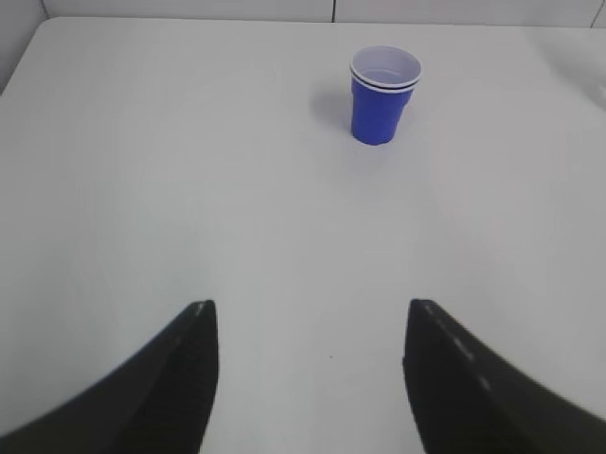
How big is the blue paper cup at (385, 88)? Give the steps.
True size ≈ 10.2 cm
Opposite edges: (385, 46), (386, 142)
Apparent size = √((386 − 385)² + (142 − 46)²) = 96 px
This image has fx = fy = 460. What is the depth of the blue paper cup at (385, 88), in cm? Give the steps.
Depth = focal length × true size ÷ apparent size = 460 × 10.2 ÷ 96 = 48.9 cm
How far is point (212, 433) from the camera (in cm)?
32.3
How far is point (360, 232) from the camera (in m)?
0.444
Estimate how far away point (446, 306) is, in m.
0.397
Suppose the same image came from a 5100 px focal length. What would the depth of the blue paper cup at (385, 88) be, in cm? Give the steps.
Depth = focal length × true size ÷ apparent size = 5100 × 10.2 ÷ 96 = 541.9 cm
